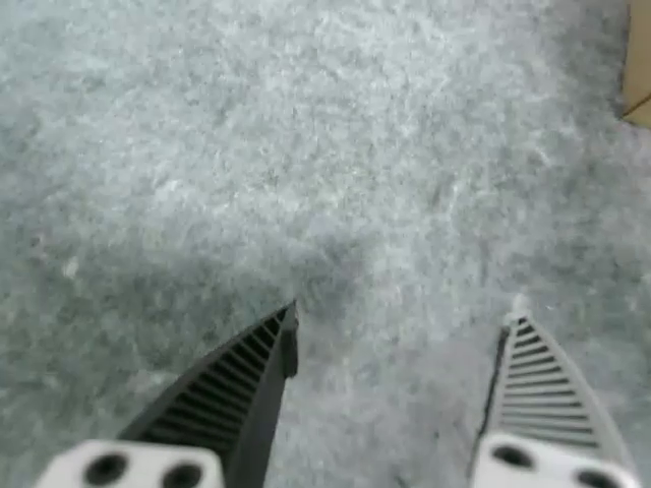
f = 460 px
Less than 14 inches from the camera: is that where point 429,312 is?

yes

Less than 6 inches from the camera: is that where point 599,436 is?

yes

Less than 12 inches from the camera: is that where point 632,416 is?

yes

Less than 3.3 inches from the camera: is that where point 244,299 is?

no

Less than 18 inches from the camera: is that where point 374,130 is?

yes

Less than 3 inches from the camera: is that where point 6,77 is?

no

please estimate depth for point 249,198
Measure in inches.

about 6.8 inches

